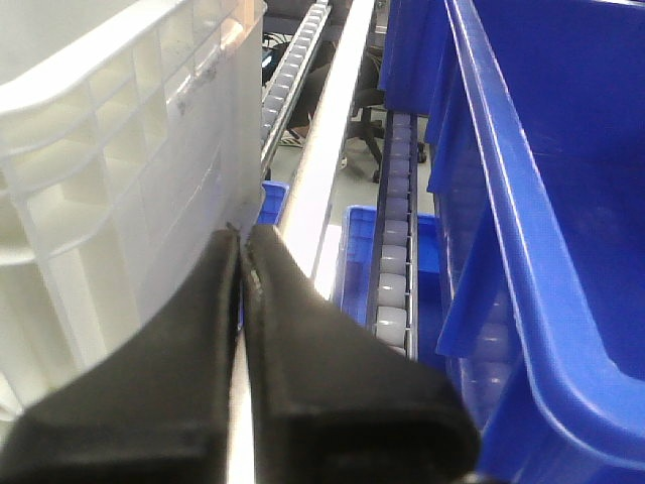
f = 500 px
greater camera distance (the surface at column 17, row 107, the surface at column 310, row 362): surface at column 17, row 107
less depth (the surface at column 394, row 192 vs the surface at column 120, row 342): surface at column 120, row 342
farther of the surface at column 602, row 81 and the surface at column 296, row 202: surface at column 602, row 81
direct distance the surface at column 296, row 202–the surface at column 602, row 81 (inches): 13.5
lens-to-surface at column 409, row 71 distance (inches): 23.8
